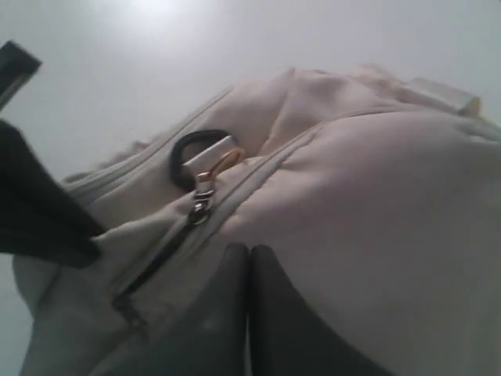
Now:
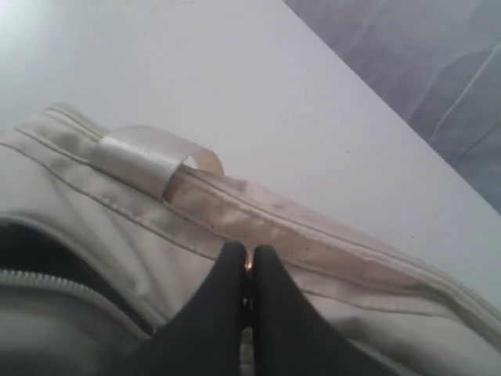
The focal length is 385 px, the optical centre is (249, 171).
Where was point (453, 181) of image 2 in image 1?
out of view
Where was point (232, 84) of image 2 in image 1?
[445, 66]
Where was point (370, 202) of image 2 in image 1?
out of view
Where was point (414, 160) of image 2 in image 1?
out of view
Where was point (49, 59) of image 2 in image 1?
[290, 38]
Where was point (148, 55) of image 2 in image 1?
[369, 37]
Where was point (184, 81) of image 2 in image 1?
[401, 62]
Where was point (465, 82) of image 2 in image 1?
out of view
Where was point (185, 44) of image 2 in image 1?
[402, 29]
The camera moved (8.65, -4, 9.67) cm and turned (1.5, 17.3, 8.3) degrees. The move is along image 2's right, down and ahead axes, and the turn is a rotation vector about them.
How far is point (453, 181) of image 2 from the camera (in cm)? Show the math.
In image 1: out of view, so can't triangulate
Depth ≈ 38.7 cm
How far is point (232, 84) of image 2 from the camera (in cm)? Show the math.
In image 1: (445, 66)
Lens distortion: small
Corrected for the turn = (445, 66) rotated by (-1.5, -17.3, -8.3) degrees = (300, 69)
Shift in x = 300 - 232 = 68 px
Pixels from centre = 300 - 249 = 51 px
Depth = (focal length · move right - pixels from centre · move ahead) / shift = (385 · 8.65 - 51 · 9.67) / 68 = (3330.25 - 493.17) / 68 = 2837.08 / 68 = 41.7 cm
